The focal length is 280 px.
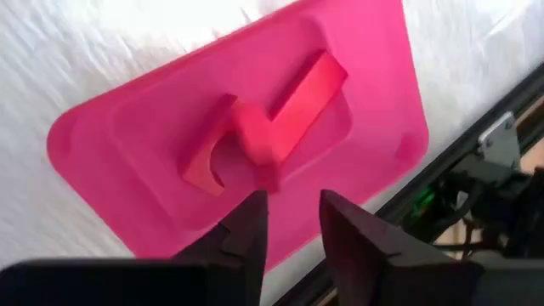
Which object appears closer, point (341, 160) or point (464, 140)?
point (341, 160)

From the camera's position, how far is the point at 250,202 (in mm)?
90

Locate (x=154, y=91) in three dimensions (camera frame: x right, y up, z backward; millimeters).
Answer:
(-77, 41, -180)

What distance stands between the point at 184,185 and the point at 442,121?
268mm

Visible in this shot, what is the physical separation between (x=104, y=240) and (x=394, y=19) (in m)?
0.246

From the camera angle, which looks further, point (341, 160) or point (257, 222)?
point (341, 160)

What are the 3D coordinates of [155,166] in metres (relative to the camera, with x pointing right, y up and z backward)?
(-0.082, -0.009, -0.192)

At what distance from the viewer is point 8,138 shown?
0.538 ft

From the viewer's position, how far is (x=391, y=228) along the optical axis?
0.070 meters

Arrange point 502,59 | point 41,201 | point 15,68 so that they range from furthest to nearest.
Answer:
point 502,59 > point 41,201 > point 15,68

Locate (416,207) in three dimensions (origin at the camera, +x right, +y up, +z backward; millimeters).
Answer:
(153, -57, -289)

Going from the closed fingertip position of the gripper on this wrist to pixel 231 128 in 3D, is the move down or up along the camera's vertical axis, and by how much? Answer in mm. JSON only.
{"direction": "up", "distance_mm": 36}

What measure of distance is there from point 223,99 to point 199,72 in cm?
2.4

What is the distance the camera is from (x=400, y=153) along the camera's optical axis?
7.78 inches

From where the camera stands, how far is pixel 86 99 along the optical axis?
17.2cm

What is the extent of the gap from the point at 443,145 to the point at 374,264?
29.2 cm

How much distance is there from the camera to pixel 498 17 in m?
0.280

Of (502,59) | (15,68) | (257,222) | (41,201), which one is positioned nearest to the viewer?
(257,222)

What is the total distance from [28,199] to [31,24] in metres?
0.108

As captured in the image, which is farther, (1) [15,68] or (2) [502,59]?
(2) [502,59]

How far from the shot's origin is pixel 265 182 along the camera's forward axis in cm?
22.4

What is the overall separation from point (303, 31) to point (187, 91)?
0.095 metres

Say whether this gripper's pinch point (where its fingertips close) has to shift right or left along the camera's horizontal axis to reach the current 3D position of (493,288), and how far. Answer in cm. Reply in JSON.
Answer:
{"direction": "right", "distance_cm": 1.8}

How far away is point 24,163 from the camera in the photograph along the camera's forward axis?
0.171m

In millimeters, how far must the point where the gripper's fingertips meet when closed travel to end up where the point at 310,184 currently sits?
129

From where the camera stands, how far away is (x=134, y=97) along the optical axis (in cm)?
17.7

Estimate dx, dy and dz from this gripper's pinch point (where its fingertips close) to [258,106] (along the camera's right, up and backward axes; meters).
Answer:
(-0.020, 0.052, -0.087)
